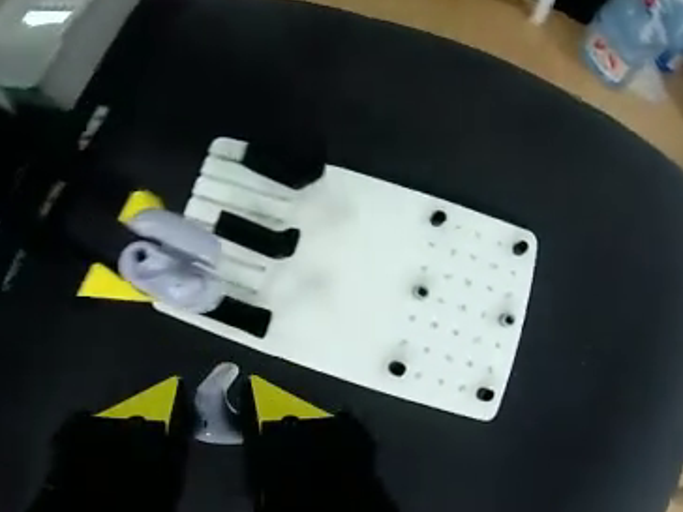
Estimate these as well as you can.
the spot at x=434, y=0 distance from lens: 131.2 cm
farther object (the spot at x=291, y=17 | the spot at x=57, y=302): the spot at x=291, y=17
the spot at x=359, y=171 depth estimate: 33.2 cm
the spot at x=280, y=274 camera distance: 30.1 cm
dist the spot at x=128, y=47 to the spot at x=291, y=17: 18.4 cm
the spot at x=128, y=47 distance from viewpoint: 34.6 cm
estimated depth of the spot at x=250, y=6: 36.5 cm
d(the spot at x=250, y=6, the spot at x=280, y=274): 29.7 cm
